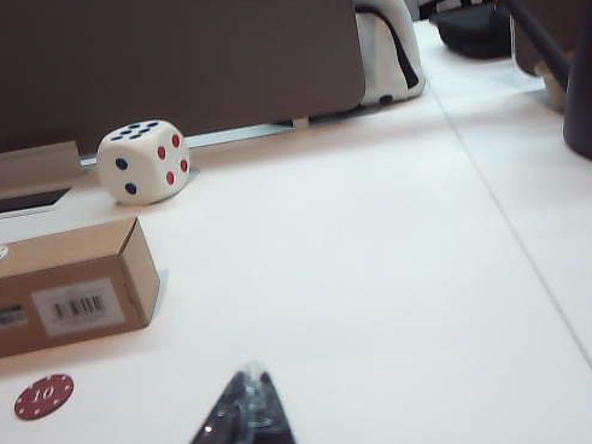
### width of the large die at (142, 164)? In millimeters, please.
Maybe 108 mm.

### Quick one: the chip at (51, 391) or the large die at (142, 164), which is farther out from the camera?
It would be the large die.

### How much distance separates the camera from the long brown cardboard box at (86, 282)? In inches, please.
Roughly 16.1 in from the viewpoint.

